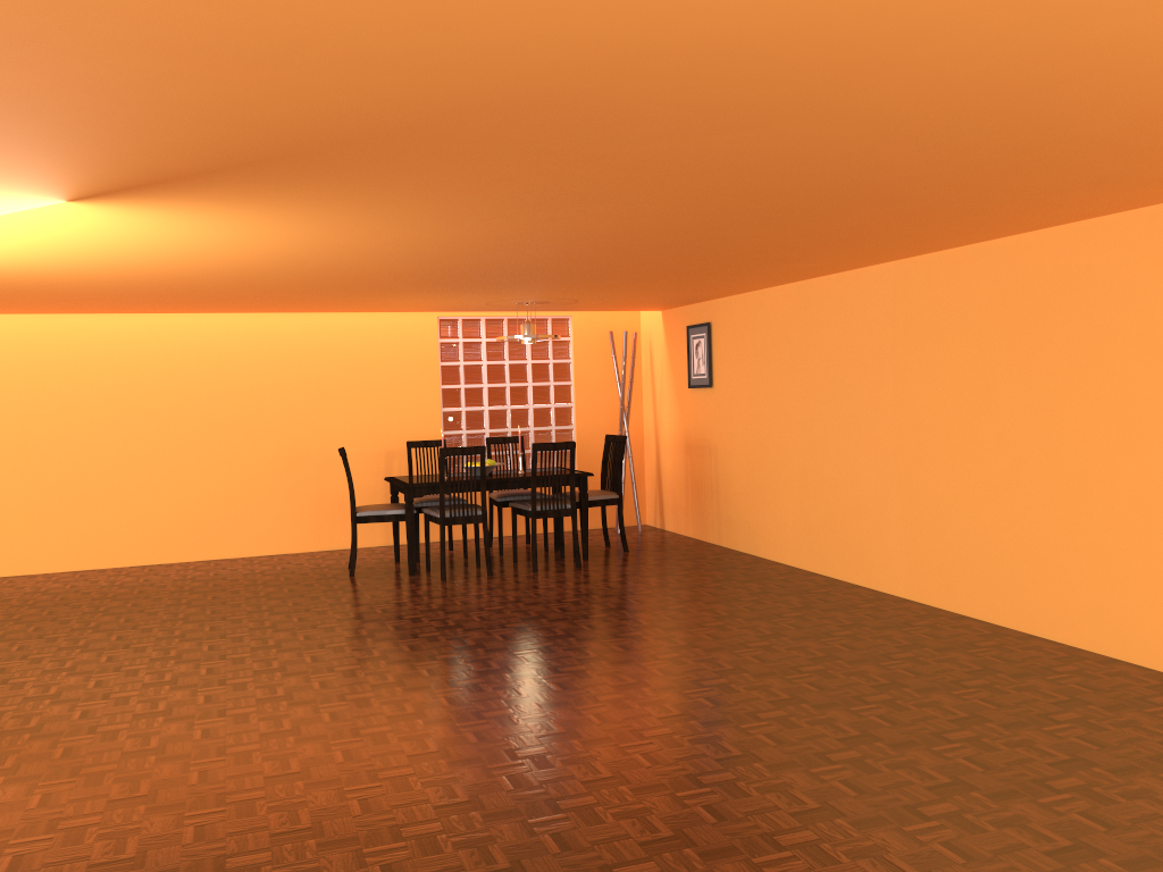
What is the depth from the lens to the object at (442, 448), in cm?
652.0
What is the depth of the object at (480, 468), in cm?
668.9
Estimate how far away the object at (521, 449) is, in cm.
677.9
